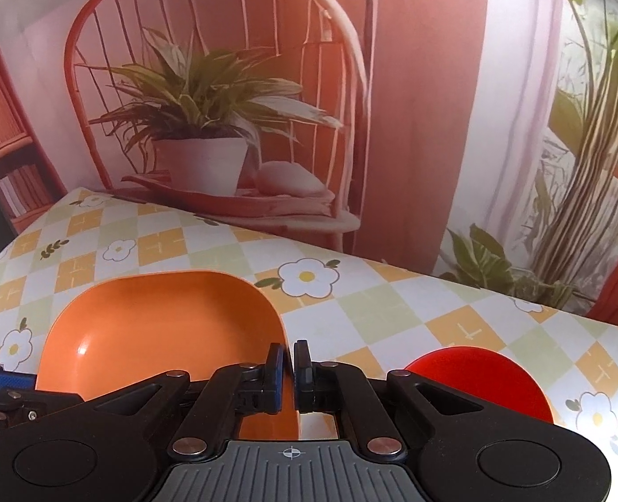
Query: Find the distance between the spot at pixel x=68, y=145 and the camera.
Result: Close to 42.6 cm.
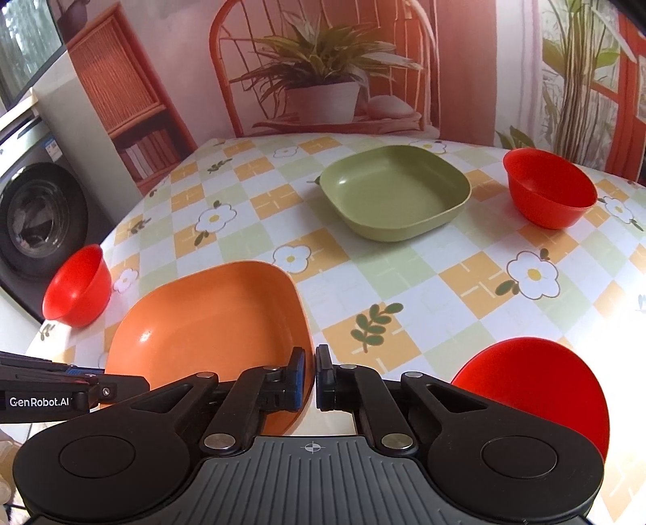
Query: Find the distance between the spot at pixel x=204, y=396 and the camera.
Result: Close to 7.8 cm.
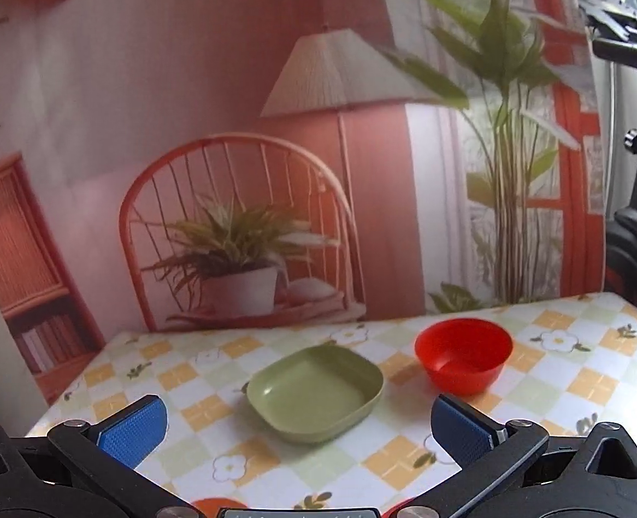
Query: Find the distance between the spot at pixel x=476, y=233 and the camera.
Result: Close to 69.6 cm.
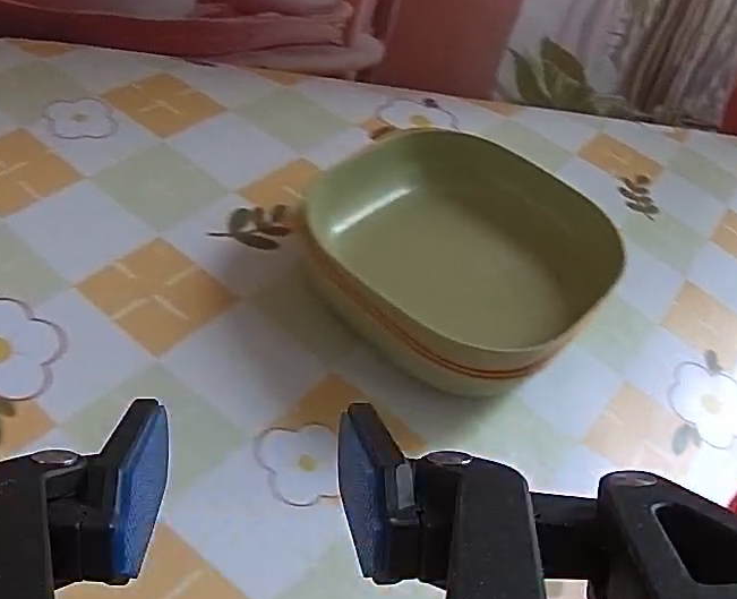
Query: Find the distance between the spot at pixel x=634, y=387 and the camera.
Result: Close to 44.0 cm.
